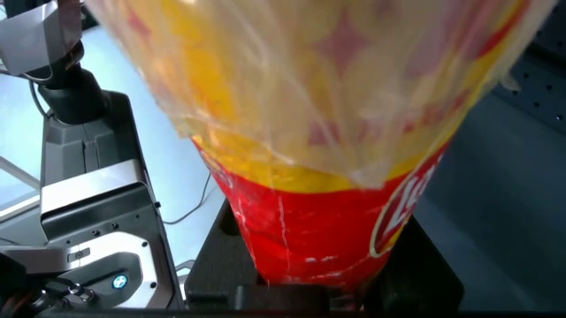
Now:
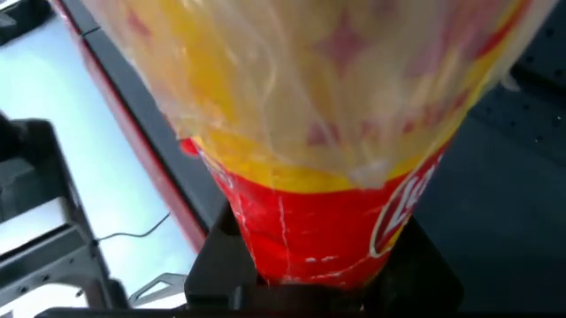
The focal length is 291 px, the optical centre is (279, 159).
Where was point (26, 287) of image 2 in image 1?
[99, 231]
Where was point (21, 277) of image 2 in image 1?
[95, 223]
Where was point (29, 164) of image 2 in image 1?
[110, 128]
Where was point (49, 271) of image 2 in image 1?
[119, 222]
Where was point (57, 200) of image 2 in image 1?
[132, 162]
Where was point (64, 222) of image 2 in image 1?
[136, 180]
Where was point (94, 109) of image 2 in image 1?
[142, 101]
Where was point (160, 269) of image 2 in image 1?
[184, 258]
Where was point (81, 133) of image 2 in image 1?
hidden
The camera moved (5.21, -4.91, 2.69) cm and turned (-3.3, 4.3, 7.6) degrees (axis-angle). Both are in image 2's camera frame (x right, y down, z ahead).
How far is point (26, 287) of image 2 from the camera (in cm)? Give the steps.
Same point in image 1: (99, 231)
Lens distortion: small
Without the rotation = (99, 231) rotated by (3.3, -4.3, -7.6) degrees = (81, 242)
Parallax in x = 81 - 26 = 55 px
Pixels from centre = 81 - 279 = -198 px
Depth = (focal length × move right - pixels from centre × move ahead) / parallax = (291 × 5.21 - (-198) × 2.69) / 55 = (1516.11 - (-532.62)) / 55 = 2048.73 / 55 = 37.2 cm
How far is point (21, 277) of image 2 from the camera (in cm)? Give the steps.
Same point in image 1: (95, 223)
Lens distortion: small
Without the rotation = (95, 223) rotated by (3.3, -4.3, -7.6) degrees = (75, 234)
Parallax in x = 75 - 21 = 54 px
Pixels from centre = 75 - 279 = -204 px
Depth = (focal length × move right - pixels from centre × move ahead) / parallax = (291 × 5.21 - (-204) × 2.69) / 54 = (1516.11 - (-548.76)) / 54 = 2064.87 / 54 = 38.2 cm
